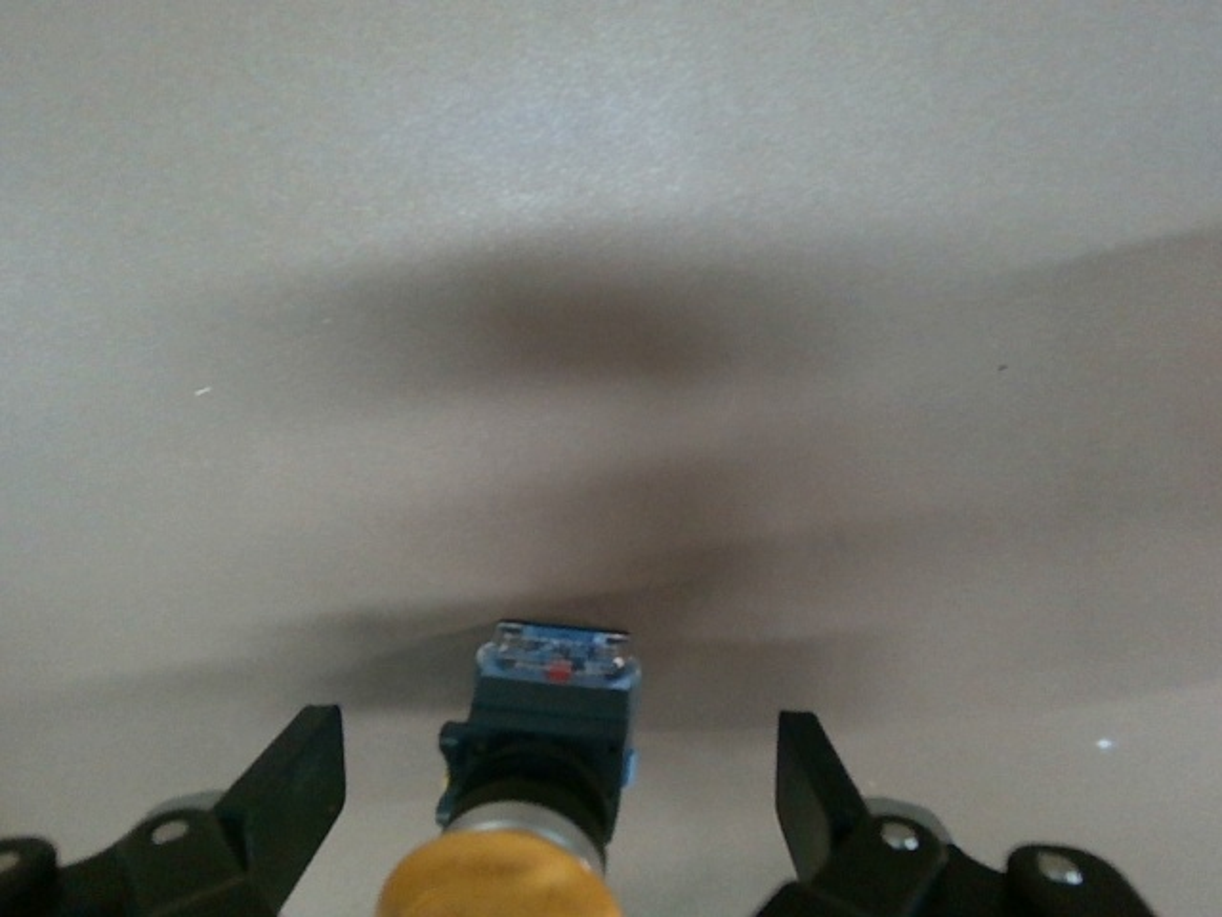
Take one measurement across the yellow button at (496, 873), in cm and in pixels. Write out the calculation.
True span ≈ 3.1 cm
Edge pixels: (392, 873), (596, 873)
Span in pixels = 596 − 392 = 204 px
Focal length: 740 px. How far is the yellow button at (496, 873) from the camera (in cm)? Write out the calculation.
Depth = focal length × true span ÷ span in pixels = 740 × 3.1 ÷ 204 = 11.2 cm
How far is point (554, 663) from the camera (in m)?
0.165
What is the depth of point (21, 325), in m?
0.161
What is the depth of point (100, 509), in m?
0.173
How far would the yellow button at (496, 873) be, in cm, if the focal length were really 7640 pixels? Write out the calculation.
Depth = focal length × true span ÷ span in pixels = 7640 × 3.1 ÷ 204 = 116.1 cm
